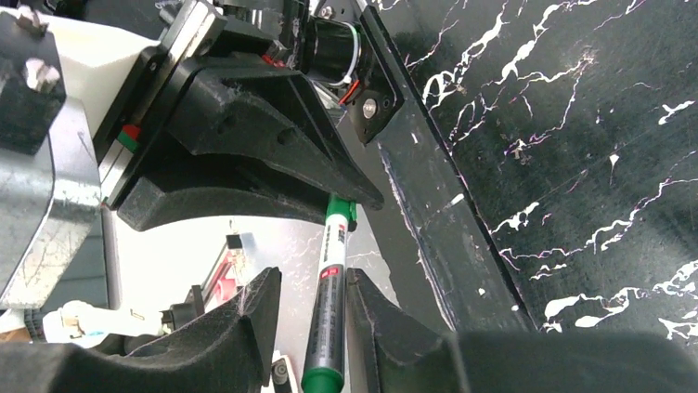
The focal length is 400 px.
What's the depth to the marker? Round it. 10 centimetres
